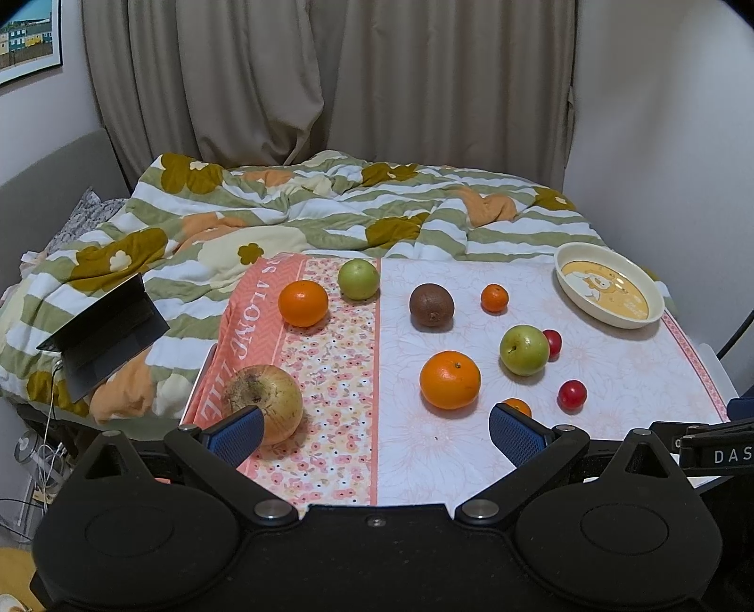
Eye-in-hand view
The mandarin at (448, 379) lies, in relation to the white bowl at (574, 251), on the left side of it in the image.
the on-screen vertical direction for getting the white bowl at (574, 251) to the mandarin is down
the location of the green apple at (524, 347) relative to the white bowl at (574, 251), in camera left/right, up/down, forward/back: 182 mm to the left, 150 mm down and 179 mm back
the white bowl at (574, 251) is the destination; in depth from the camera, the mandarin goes farther
